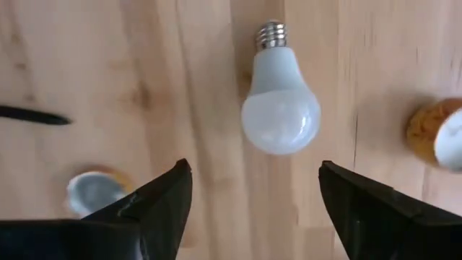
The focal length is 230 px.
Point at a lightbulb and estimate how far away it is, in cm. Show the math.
Location: (281, 109)
Edge pixels: (244, 103), (302, 78)
Size in the image = √((302 - 244)² + (103 - 78)²) = 63 px
Physical size ≈ 4.3 cm
Distance from the camera = focal length × physical size / size in the image = 230 × 4.3 / 63 = 15.7 cm
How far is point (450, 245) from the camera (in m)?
0.048
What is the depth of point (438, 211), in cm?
6.2
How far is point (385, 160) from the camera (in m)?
0.223
